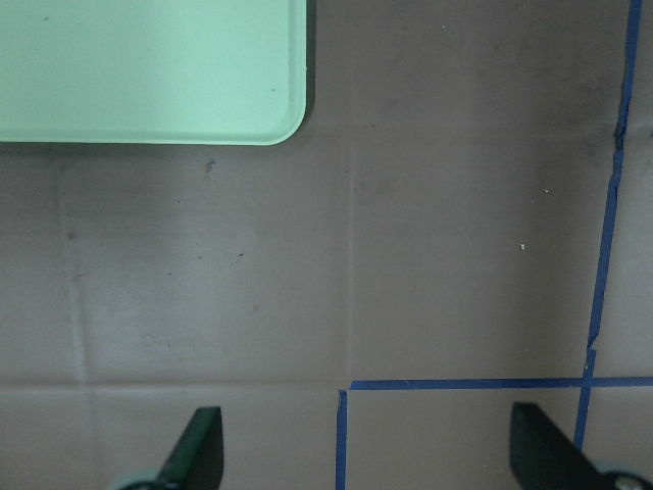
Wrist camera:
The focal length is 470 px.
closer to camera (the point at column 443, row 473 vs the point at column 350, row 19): The point at column 350, row 19
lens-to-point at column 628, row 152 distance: 41.0 cm
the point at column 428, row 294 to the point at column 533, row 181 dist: 13.6 cm
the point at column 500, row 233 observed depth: 42.3 cm
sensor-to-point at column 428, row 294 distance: 43.4 cm
